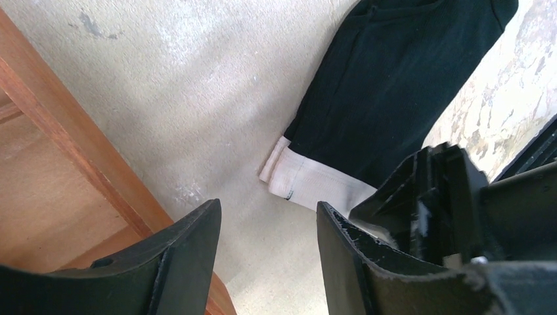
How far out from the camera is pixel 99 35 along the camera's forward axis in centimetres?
14.3

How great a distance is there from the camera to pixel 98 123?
0.506 ft

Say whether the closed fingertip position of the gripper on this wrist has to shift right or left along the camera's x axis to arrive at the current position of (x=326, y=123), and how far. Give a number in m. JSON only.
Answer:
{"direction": "right", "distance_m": 0.040}

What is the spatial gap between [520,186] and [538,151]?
0.359 metres

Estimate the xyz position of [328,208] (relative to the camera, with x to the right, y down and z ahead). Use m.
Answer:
(0.021, 0.022, 0.127)

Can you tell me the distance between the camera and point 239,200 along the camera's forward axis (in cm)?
20.8

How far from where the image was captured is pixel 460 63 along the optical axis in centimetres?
26.0

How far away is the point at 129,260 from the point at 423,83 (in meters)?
0.256

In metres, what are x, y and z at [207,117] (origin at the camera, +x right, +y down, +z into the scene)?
(-0.048, -0.026, 0.180)

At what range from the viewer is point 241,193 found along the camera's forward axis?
207 mm

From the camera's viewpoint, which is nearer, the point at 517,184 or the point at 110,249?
the point at 517,184

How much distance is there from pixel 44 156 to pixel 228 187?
0.104m

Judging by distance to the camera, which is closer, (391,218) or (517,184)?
(517,184)

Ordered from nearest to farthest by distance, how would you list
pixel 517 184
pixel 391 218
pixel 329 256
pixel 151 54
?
pixel 329 256 < pixel 517 184 < pixel 151 54 < pixel 391 218

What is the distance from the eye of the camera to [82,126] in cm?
13.0

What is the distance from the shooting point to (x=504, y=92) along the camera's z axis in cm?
31.6

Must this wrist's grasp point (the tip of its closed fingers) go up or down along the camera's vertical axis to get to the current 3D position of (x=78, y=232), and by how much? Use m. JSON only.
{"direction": "down", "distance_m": 0.019}

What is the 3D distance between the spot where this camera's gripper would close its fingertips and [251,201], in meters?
0.067

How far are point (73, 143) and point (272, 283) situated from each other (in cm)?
19.4

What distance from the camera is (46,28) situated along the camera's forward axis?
13.3 centimetres

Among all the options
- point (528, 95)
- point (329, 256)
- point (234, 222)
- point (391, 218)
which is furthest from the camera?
point (528, 95)

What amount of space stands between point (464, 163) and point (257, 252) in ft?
0.525

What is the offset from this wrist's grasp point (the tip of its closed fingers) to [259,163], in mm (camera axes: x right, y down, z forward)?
(-9, -21, 58)

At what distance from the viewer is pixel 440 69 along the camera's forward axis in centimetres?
25.2

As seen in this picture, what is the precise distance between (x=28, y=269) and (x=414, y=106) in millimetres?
296

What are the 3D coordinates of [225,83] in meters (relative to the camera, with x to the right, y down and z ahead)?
(-0.036, -0.047, 0.178)

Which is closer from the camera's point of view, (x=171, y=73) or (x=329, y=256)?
(x=329, y=256)
